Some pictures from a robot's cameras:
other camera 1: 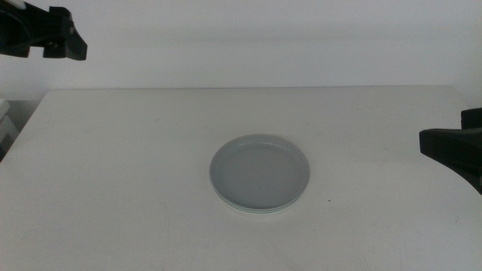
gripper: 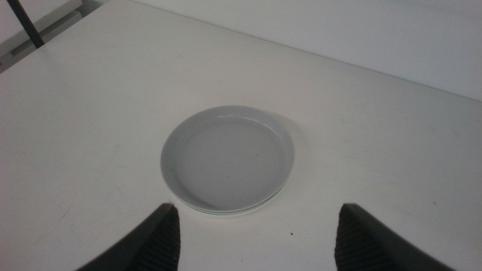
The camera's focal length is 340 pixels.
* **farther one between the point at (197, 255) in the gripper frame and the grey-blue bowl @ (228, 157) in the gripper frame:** grey-blue bowl @ (228, 157) in the gripper frame
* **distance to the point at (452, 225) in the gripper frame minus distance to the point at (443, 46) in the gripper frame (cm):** -10.1
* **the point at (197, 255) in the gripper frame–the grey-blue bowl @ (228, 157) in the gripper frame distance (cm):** 14.6
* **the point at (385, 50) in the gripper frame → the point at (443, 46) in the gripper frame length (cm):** 8.6
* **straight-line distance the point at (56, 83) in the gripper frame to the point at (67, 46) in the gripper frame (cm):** 11.7
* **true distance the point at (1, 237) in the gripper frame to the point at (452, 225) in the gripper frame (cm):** 58.2
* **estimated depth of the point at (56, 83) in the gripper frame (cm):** 63.3
